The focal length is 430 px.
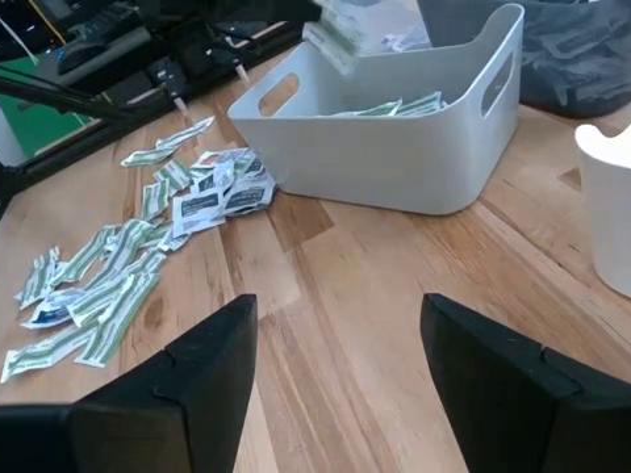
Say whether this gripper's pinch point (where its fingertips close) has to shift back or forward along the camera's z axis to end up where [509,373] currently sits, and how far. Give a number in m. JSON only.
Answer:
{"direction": "back", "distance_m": 0.041}

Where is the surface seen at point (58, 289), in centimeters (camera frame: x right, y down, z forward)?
(-25.1, 5.2, 40.1)

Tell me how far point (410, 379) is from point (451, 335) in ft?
0.45

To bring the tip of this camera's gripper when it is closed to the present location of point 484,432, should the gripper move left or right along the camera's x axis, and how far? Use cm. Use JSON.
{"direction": "right", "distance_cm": 2.3}

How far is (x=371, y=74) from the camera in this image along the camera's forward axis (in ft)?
1.26

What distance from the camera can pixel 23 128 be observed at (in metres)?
2.79

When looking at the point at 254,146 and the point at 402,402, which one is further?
the point at 254,146

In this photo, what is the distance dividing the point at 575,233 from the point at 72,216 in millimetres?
524

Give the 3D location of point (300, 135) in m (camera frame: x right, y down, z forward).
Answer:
(-0.011, -0.070, 0.292)

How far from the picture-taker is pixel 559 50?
13.55 inches

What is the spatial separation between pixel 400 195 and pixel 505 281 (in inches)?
3.48

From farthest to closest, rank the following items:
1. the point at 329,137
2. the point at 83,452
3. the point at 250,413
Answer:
the point at 329,137 → the point at 250,413 → the point at 83,452

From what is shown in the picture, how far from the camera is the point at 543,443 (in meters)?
0.06

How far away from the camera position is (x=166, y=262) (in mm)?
366

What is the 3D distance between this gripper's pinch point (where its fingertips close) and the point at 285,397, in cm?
14.2

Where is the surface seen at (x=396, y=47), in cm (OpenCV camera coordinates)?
(9.5, -22.2, 49.8)

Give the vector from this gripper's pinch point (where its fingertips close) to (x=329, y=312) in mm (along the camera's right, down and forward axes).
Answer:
(1, 28, 153)

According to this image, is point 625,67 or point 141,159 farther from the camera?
point 141,159

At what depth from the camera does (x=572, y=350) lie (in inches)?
7.72

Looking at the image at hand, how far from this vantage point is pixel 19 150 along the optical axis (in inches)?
108.21

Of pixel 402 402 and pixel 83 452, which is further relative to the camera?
pixel 402 402

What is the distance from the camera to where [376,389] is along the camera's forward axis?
0.22 meters

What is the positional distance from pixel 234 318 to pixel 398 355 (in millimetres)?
158

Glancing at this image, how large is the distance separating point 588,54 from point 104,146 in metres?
0.65

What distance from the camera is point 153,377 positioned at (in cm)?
6.2

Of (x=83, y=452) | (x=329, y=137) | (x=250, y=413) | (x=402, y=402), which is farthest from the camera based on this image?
(x=329, y=137)

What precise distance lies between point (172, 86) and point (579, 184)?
600 millimetres
